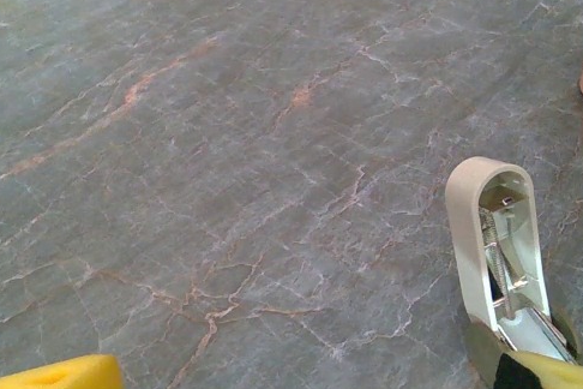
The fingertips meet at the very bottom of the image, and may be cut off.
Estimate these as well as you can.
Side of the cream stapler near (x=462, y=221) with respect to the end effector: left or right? Right.
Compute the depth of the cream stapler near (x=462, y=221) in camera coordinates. 5.8 in.
